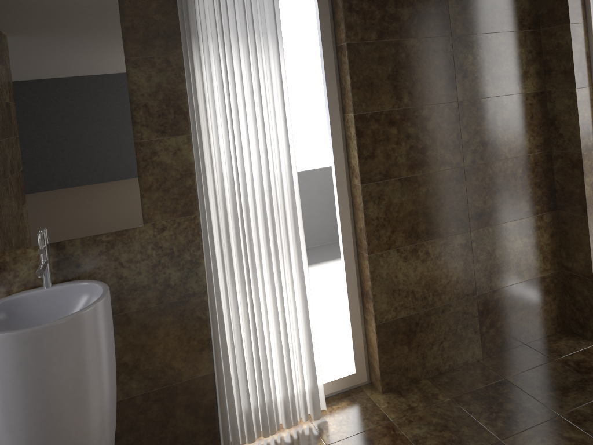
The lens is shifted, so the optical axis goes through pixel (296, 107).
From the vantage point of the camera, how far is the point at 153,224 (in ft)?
7.08

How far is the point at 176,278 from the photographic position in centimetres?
219

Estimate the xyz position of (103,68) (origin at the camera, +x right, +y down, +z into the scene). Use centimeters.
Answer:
(-80, -16, 209)

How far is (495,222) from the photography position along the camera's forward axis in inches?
110

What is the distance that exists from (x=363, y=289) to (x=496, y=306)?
31.6 inches

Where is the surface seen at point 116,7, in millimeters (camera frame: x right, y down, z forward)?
(-760, -419, 2109)

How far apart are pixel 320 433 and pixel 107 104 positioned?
5.79 ft

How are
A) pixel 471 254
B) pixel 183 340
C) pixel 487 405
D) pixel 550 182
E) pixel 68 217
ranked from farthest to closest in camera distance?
pixel 550 182
pixel 471 254
pixel 487 405
pixel 183 340
pixel 68 217

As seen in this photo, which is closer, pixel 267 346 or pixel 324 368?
pixel 267 346

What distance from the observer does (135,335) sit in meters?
2.13

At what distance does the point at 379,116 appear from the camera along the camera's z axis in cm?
255

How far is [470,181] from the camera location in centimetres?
274

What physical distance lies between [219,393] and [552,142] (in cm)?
225

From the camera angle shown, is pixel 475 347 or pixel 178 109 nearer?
pixel 178 109

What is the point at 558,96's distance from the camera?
2.87 metres

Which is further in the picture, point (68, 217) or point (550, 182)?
point (550, 182)

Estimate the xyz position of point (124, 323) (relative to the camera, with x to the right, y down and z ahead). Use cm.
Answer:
(-73, 91, 211)

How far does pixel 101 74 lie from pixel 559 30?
2.42m

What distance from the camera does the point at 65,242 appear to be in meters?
2.04

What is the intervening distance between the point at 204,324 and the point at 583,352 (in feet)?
6.76

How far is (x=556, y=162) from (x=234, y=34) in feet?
6.65

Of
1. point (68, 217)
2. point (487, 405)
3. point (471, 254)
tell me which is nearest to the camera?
point (68, 217)

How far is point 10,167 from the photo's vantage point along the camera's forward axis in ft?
6.44
